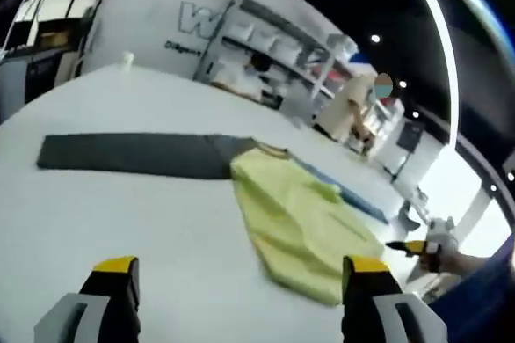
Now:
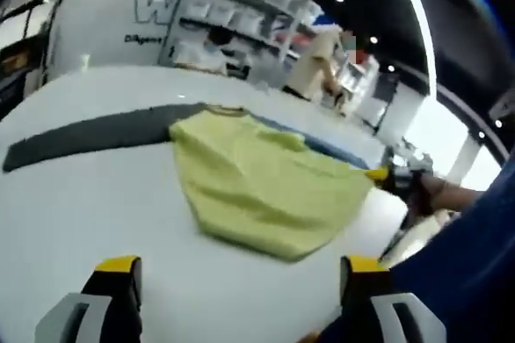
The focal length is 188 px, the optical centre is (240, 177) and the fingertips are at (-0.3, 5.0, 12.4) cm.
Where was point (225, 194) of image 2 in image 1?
[284, 245]
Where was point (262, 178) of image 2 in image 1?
[311, 231]
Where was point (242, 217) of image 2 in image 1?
[300, 268]
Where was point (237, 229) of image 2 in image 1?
[296, 279]
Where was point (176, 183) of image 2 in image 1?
[241, 228]
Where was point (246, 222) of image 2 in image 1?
[302, 272]
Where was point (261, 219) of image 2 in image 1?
[313, 270]
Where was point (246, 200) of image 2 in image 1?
[302, 252]
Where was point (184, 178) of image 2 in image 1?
[249, 224]
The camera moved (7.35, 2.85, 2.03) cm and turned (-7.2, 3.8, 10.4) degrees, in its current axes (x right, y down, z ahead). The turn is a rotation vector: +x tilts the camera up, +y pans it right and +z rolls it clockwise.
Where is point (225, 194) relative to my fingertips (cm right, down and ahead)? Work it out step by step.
Match in image 1: (284, 245)
Lens distortion: too large to triangulate
Estimated depth ≈ 21.4 cm
Right of the camera = (x − centre x) × depth ÷ focal length = (225 − 240) × 21.4 ÷ 188 = -1.7 cm
Down from the camera = (y − centre y) × depth ÷ focal length = (194 − 177) × 21.4 ÷ 188 = 1.9 cm
From the fingertips = (right, down, depth) − fingertips = (-1.7, 1.9, 21.4) − (-0.3, 5.0, 12.4) = (-1.4, -3.1, 9.0) cm
If I closed now, would that point be between the fingertips? no
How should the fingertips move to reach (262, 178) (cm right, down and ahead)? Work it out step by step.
Match in image 1: (311, 231)
Lens distortion: too large to triangulate
Estimated depth ≈ 26.9 cm
Right of the camera ≈ 3.1 cm
Down from the camera ≈ 0.3 cm
From the fingertips = (right, down, depth) − fingertips = (3.1, 0.3, 26.9) − (-0.3, 5.0, 12.4) = (3.4, -4.7, 14.5) cm
If I closed now, would that point be between the fingertips? no
